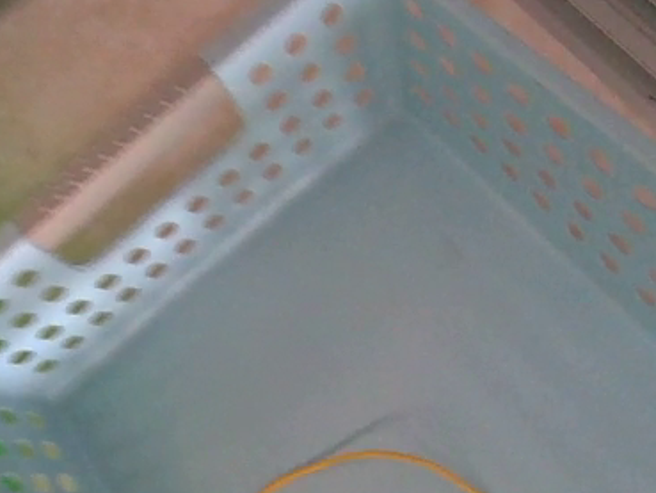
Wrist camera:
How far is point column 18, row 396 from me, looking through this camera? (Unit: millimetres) 259 millimeters.
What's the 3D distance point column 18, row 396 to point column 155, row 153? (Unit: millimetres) 115 millimeters.
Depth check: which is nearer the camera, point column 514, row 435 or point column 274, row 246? Point column 514, row 435.
